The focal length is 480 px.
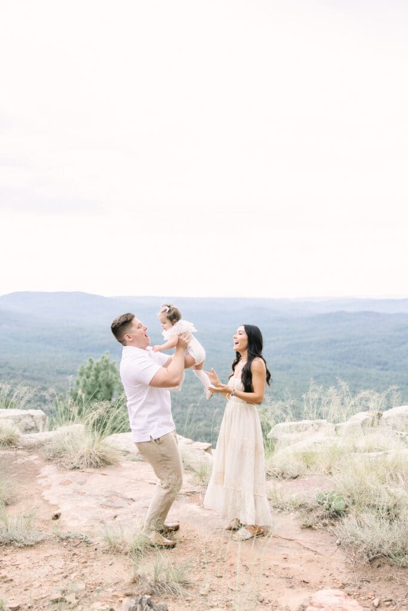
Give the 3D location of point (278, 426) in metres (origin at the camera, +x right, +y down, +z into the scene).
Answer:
(1.36, 2.22, 8.84)

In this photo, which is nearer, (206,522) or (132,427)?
(132,427)

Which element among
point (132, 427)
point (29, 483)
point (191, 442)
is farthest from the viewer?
point (191, 442)

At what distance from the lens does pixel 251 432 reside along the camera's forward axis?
14.3 feet

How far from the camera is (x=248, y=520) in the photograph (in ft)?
14.0

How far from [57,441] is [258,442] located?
3799 millimetres

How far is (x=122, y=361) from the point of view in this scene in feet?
12.5

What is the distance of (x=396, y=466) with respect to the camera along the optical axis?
17.8 ft

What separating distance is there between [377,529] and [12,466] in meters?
4.66

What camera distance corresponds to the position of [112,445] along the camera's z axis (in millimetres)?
7199

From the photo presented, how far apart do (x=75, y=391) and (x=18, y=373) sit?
49987mm

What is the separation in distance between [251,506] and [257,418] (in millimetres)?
768

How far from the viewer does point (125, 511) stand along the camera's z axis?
502 centimetres

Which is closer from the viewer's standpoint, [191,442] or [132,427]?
[132,427]

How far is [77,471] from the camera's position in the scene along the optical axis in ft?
20.9

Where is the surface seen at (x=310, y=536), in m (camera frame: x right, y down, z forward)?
(1.00, 2.15, 4.49)

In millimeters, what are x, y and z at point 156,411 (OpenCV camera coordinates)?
(-383, 850, 3867)

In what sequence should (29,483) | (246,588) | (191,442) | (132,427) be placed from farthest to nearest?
(191,442)
(29,483)
(132,427)
(246,588)

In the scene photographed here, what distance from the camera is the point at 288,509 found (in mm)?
4980

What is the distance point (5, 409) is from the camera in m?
9.13

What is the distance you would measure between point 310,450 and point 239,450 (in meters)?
2.31

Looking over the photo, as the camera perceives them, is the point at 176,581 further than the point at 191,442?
No

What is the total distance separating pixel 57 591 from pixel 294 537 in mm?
2218
